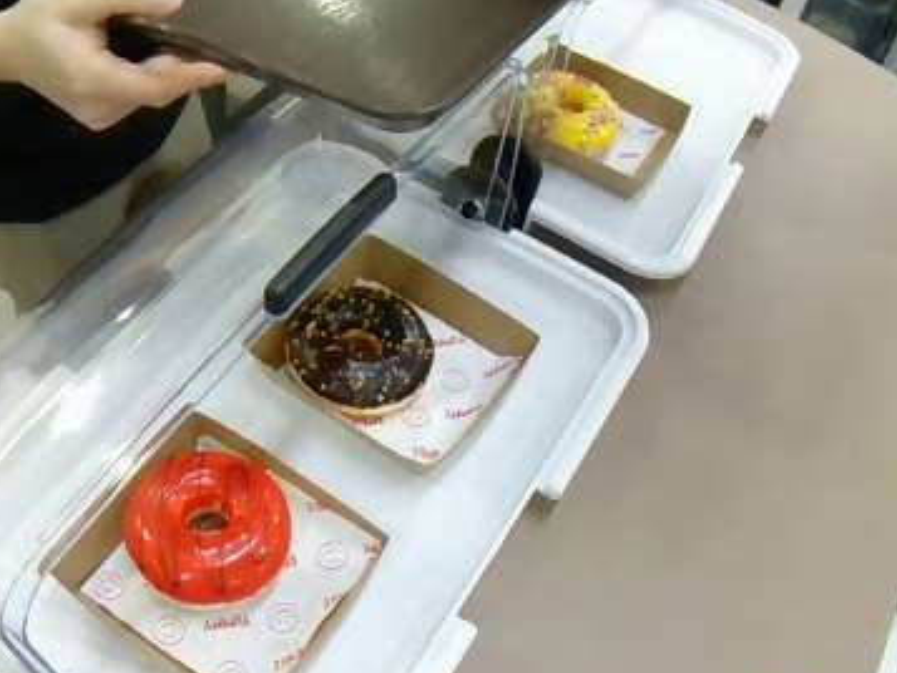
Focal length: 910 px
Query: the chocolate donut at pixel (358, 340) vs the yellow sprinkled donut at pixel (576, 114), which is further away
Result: yellow sprinkled donut
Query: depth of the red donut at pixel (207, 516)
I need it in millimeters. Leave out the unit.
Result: 496
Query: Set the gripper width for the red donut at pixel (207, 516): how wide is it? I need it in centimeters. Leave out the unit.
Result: 9.1
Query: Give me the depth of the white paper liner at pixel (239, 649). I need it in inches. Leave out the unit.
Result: 19.1
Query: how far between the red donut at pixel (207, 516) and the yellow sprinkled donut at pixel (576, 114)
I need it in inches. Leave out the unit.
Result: 18.1
